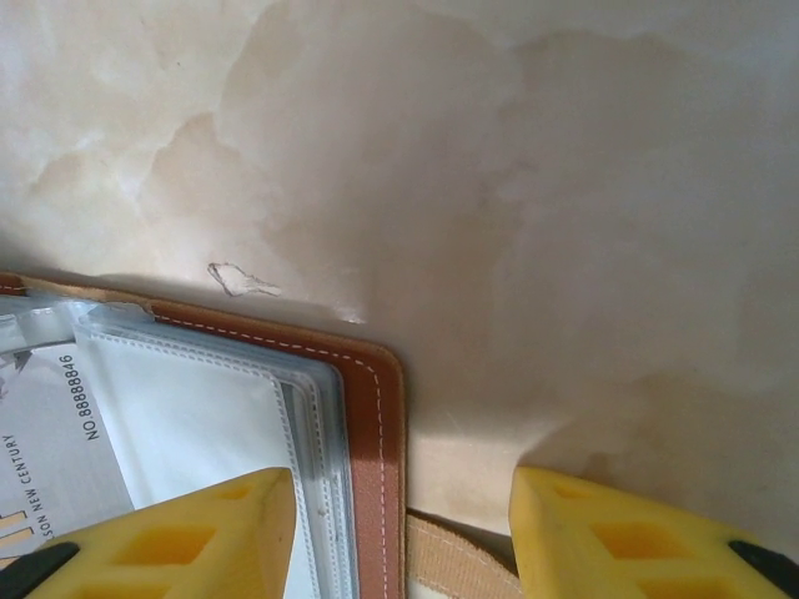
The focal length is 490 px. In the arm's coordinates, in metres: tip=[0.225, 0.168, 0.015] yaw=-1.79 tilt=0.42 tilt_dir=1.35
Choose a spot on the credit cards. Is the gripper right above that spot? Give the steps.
Credit cards: at (44, 437)
Going straight down, the gripper lands at: (410, 477)
Gap right in the picture ≈ -0.087 m
Gap up in the picture ≈ -0.006 m (measured in the arm's xy plane; from this camera angle, the point appears above the landing spot)
Picture right, in the arm's axes = (cos(yaw), sin(yaw)) = (cos(-1.79), sin(-1.79)) = (-0.217, -0.976)
Picture up, in the arm's axes = (-sin(yaw), cos(yaw)) = (0.976, -0.217)
Move = gap right * picture right + gap up * picture up = -0.087 * (-0.217, -0.976) + (-0.006) * (0.976, -0.217) = (0.013, 0.086) m
New position = tip + move = (0.225, 0.168) + (0.013, 0.086) = (0.238, 0.254) m
Length of the move = sqrt(0.013^2 + 0.086^2) = 0.087 m
Lined up (within 0.02 m)? 0.087 >= 0.02, so no
